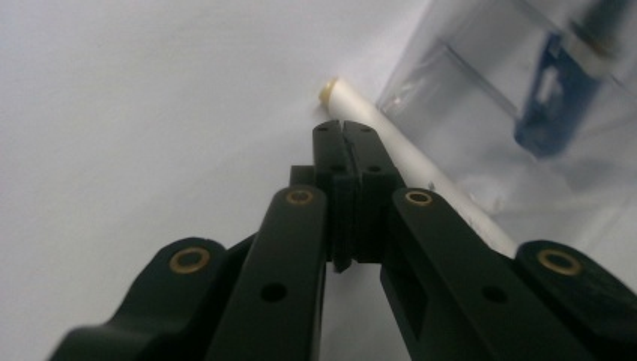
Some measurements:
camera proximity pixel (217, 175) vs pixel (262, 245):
Pixel (262, 245)
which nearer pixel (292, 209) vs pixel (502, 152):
Pixel (292, 209)
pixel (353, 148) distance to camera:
3.6 inches
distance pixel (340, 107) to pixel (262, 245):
2.8 inches
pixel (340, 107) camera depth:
4.6 inches
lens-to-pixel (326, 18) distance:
5.1 inches
